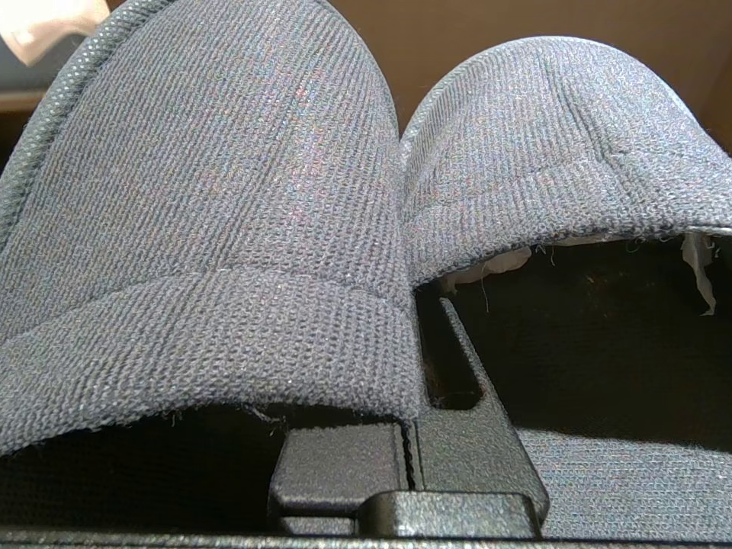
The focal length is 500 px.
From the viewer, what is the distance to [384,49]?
1163 millimetres

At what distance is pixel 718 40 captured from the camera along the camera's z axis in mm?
1177

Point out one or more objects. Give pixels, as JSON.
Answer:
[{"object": "slippers", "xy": [338, 198]}]

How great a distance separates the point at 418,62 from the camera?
1203mm

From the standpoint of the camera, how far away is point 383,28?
1.148 metres

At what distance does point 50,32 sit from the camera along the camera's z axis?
66.2cm

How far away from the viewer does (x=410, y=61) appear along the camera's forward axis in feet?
3.936
